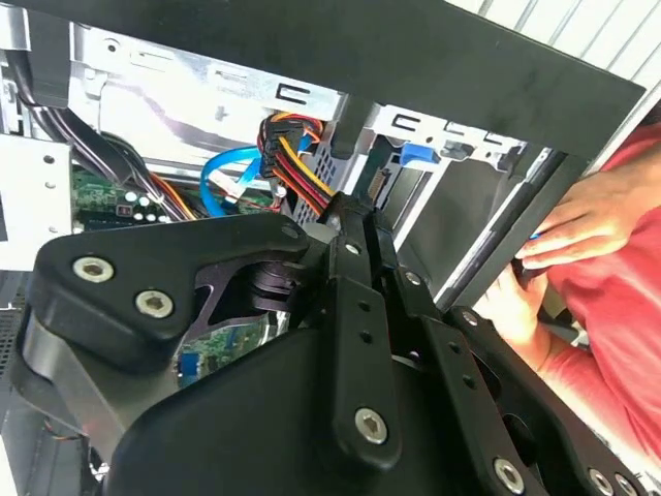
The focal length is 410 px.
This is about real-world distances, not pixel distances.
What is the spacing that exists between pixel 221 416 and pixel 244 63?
0.336 ft

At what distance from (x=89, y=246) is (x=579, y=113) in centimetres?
19.0

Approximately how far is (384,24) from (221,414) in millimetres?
121

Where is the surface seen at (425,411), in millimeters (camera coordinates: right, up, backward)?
(19, -34, -82)

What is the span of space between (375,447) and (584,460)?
5.0 cm

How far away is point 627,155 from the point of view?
0.567 meters

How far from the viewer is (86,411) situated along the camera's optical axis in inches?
2.62

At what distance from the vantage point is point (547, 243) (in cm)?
45.8

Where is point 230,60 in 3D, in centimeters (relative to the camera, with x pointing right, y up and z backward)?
(-2.9, 5.5, -12.2)

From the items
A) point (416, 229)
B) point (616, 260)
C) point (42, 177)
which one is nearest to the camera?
point (42, 177)

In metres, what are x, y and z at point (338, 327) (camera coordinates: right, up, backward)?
(0.002, -0.016, -0.082)

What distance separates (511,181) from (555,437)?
0.452 feet

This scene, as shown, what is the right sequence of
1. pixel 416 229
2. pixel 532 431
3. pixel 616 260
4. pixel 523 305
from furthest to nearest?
pixel 616 260 > pixel 523 305 > pixel 416 229 > pixel 532 431

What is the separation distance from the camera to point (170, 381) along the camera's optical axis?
0.071 meters

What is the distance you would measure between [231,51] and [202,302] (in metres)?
0.075

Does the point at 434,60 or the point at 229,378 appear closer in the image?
the point at 229,378

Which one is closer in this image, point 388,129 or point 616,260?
point 388,129

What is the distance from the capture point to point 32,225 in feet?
0.496

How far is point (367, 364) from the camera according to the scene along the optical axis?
7.6 centimetres

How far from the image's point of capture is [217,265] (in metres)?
0.090

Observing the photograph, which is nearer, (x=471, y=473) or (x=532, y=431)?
(x=471, y=473)

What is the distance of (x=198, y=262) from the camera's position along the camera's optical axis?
3.36 inches

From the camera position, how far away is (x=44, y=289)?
2.57 inches
